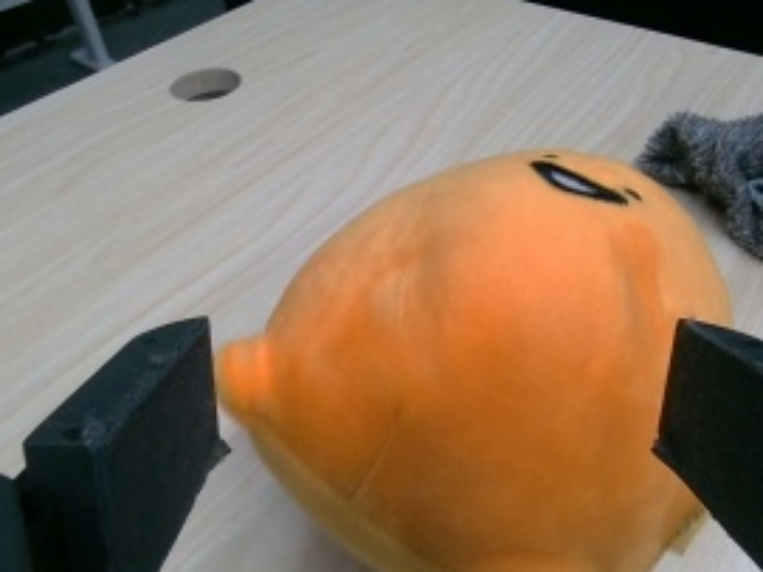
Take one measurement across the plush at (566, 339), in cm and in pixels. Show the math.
True span ≈ 12.0 cm
Opposite edges: (339, 543), (694, 225)
Apparent span = √((694 - 339)² + (543 - 225)²) = 477 px
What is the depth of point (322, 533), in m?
0.208
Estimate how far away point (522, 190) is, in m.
0.132
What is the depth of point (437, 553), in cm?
13.6
